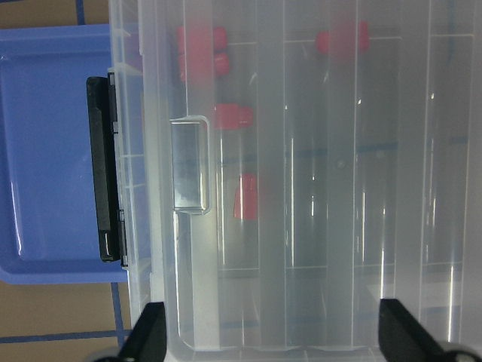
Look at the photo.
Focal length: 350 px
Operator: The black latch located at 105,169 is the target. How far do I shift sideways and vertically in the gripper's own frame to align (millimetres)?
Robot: The alignment correction needed for the black latch located at 105,169 in the gripper's own frame is 142 millimetres to the left and 51 millimetres up.
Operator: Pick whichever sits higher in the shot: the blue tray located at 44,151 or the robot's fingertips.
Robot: In the shot, the blue tray located at 44,151 appears higher than the robot's fingertips.
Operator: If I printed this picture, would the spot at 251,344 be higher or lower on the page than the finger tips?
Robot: In the picture, the spot at 251,344 appears lower than the finger tips.
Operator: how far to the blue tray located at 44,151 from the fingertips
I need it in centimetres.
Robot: The fingertips are 43.6 centimetres from the blue tray located at 44,151.
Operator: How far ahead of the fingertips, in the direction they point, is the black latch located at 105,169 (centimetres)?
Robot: Estimated 17.1 centimetres.
